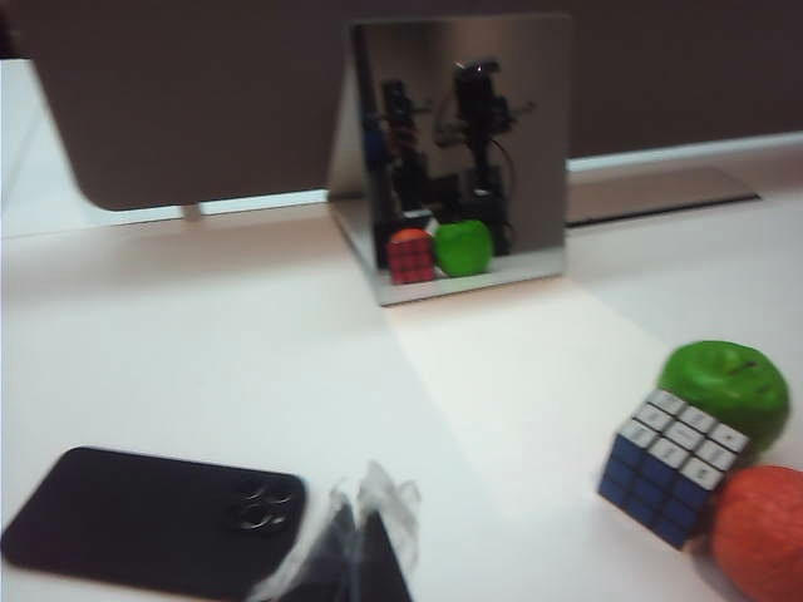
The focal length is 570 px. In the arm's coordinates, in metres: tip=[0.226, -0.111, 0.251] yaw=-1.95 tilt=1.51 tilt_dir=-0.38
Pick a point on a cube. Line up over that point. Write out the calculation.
Cube: at (670, 467)
Going straight down, the gripper lands: below the image
Error right in the image ≈ 0.153 m
Error up in the image ≈ 0.163 m
Image right, in the arm's axes = (cos(yaw), sin(yaw)) = (cos(-1.95), sin(-1.95)) = (-0.370, -0.929)
Image up, in the arm's axes = (-sin(yaw), cos(yaw)) = (0.929, -0.370)
Move = error right × image right + error up × image up = 0.153 × (-0.370, -0.929) + 0.163 × (0.929, -0.370) = (0.095, -0.202) m
Goal = tip + move = (0.226, -0.111) + (0.095, -0.202) = (0.321, -0.313) m
Length of the move = √(0.095² + (-0.202)²) = 0.223 m
Lined up before moving (within 0.02 m)? 0.223 ≥ 0.02, so no
